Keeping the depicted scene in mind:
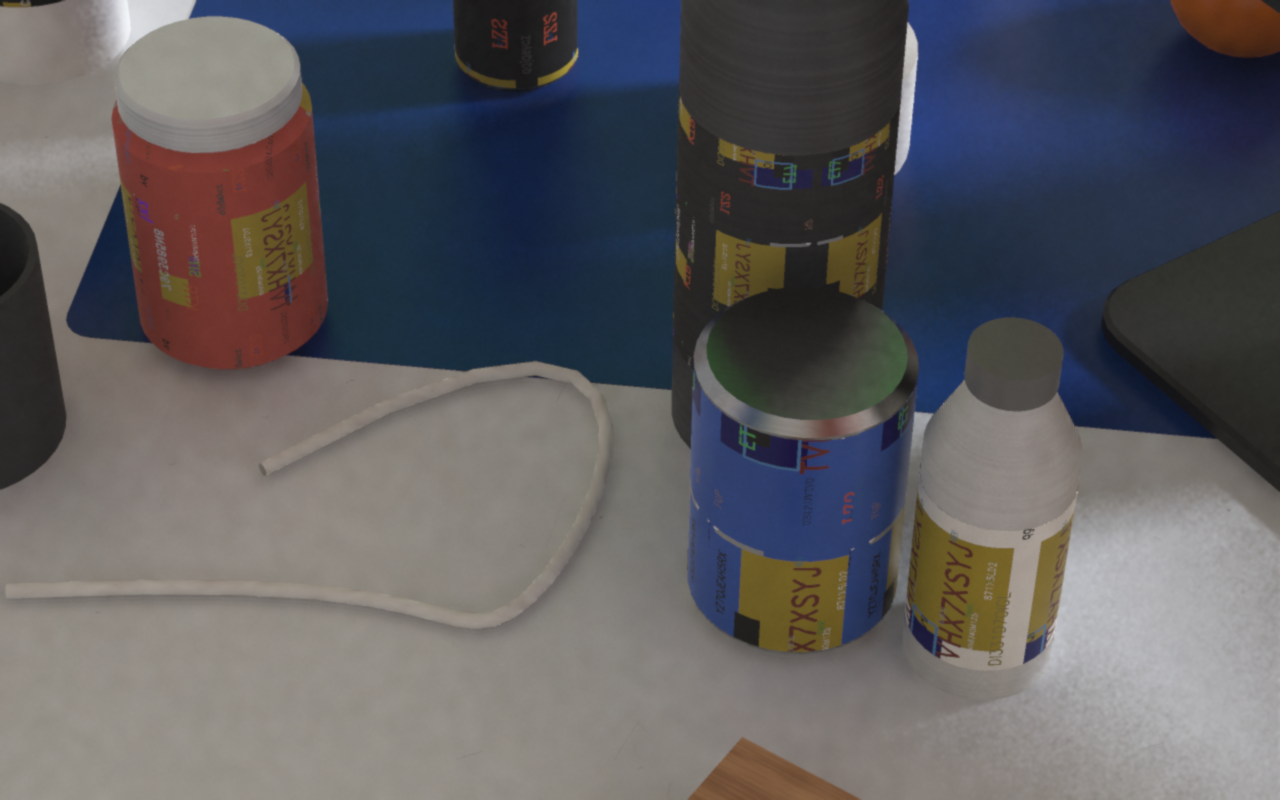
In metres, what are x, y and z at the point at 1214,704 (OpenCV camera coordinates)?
(0.195, 0.104, 0.975)

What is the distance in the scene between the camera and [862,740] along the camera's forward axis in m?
0.962

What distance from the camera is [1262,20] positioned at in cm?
121.2

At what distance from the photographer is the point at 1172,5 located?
1243 mm

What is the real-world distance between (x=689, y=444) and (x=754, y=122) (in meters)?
0.161

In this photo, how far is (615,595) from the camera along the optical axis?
101.0 centimetres

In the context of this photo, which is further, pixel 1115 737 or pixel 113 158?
pixel 113 158

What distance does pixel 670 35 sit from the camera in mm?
1258

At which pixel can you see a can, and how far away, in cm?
(799, 468), 92.5 cm

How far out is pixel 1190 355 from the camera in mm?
1091

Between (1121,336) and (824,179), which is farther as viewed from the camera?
(1121,336)

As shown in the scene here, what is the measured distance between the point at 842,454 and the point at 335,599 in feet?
0.644

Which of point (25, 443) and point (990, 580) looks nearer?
point (990, 580)

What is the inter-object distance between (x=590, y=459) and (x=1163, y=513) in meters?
0.210

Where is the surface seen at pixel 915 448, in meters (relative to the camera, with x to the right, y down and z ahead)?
(0.102, 0.018, 1.066)

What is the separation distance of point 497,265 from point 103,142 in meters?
0.185

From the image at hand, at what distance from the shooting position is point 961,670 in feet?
3.173

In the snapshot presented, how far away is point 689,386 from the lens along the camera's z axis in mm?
1045
